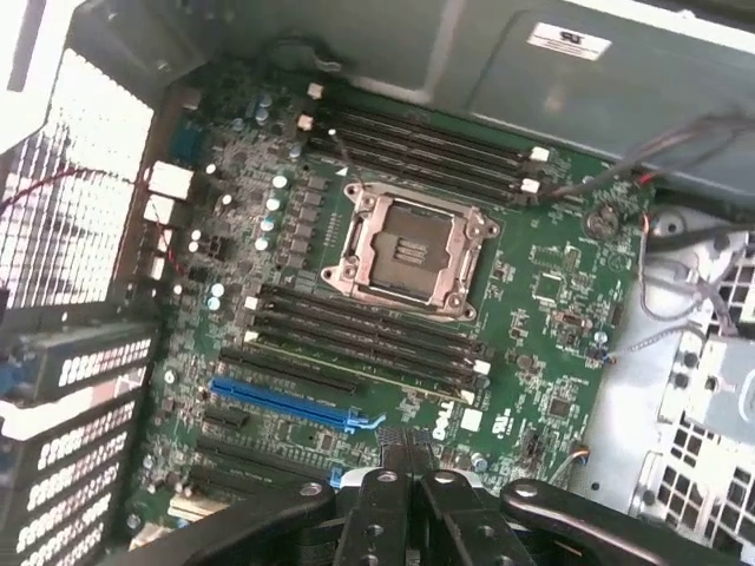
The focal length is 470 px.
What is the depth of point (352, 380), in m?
0.303
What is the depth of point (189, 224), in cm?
30.0
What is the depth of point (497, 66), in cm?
22.9
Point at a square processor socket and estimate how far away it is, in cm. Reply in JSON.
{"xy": [413, 244], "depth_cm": 29.9}
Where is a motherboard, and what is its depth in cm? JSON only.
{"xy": [381, 274], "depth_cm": 29.9}
